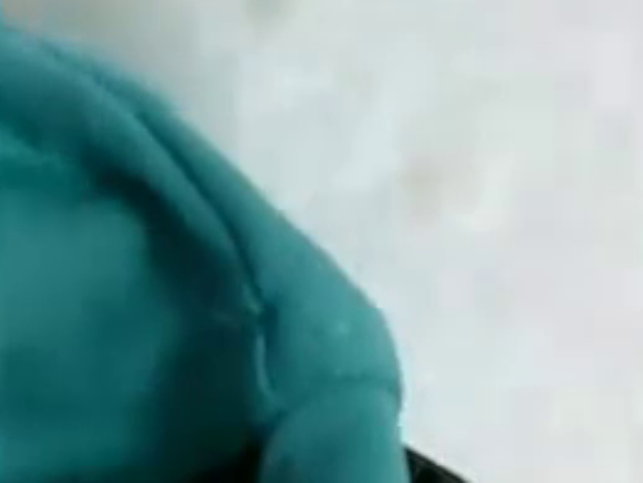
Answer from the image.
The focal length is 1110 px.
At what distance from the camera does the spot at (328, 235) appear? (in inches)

6.0

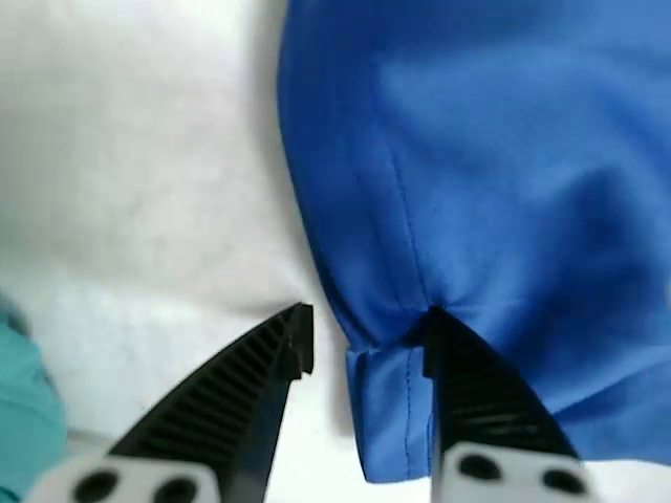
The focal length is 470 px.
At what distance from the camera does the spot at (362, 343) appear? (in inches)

5.5

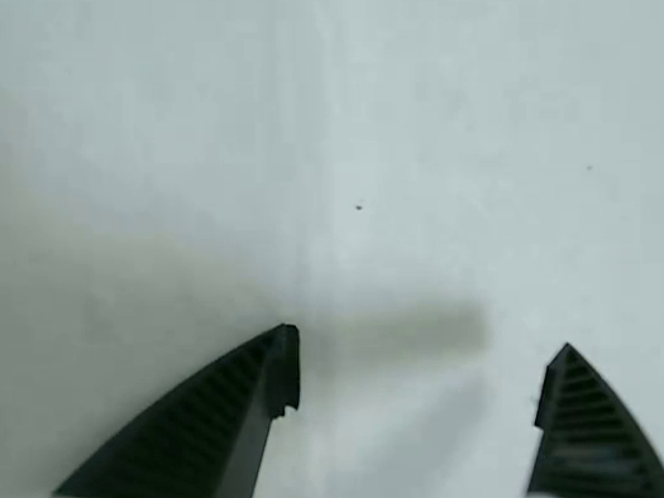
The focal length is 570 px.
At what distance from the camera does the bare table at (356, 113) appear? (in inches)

5.0

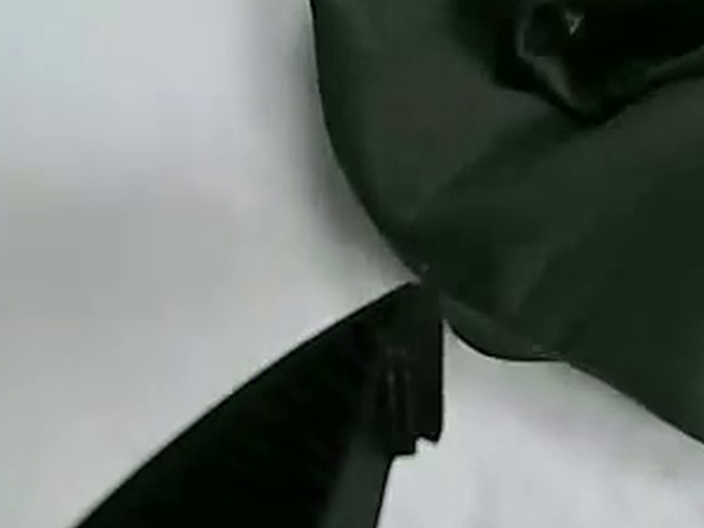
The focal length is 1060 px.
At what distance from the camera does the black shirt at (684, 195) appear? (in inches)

7.3

